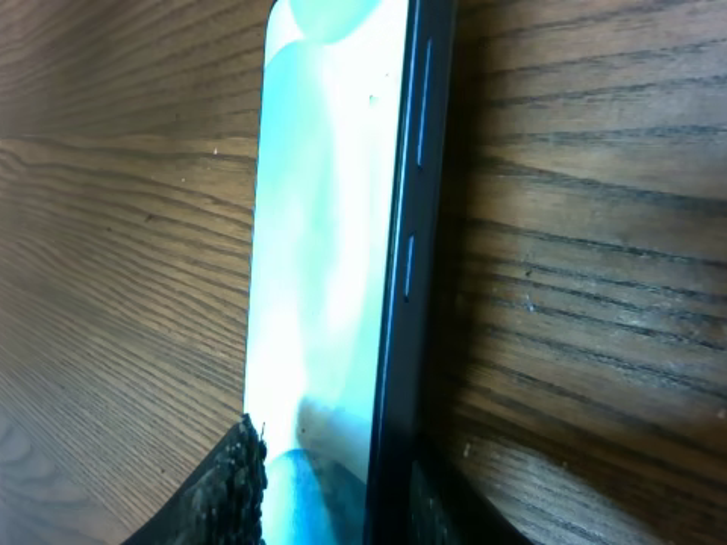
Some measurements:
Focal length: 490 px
In the real scene, the surface at (253, 85) and the surface at (668, 23) are separated by 10.7 cm, point to point.
The distance between the lens and the surface at (253, 85) is 14.9 cm.
The camera depth at the surface at (546, 401) is 10.3 cm.
Measured from the camera, the surface at (668, 23) is 8.9 cm away.
The Euclidean distance from the surface at (121, 515) to the surface at (285, 155) measures 18.5 cm.
Comparing how far the surface at (106, 242) and the surface at (417, 159) are from the camera, the nearer is the surface at (417, 159).
